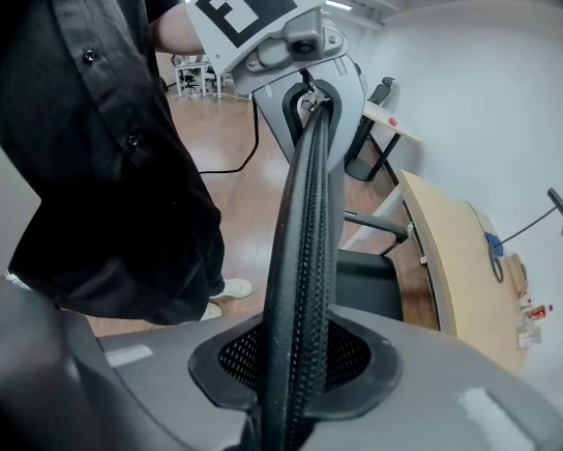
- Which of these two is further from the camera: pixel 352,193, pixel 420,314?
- Pixel 352,193.
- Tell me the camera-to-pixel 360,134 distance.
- 155cm.
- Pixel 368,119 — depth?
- 135cm.
